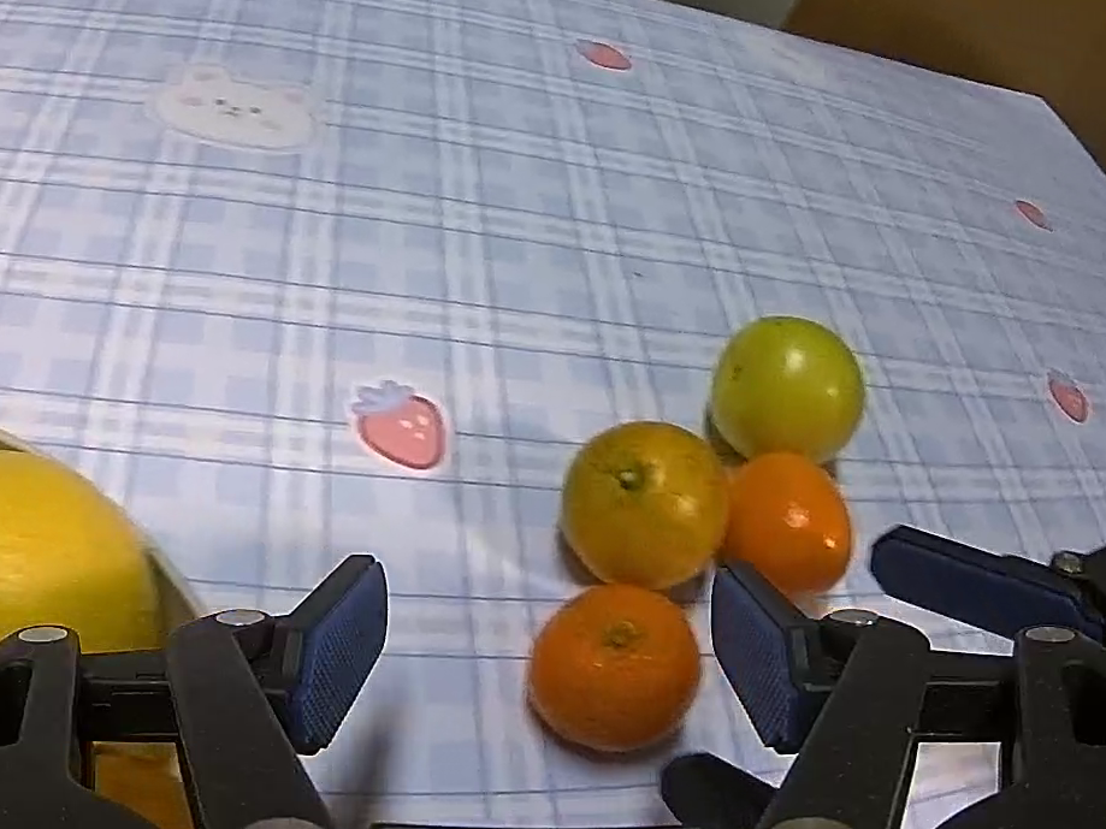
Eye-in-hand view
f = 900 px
> Does the small orange fruit @ (613, 665) fit in 24 mm of space side to side? (yes/no)
no
> How far off is the small orange fruit @ (613, 665) from whoever took this picture in millimetres? Tell me briefly.
Looks like 181 mm.
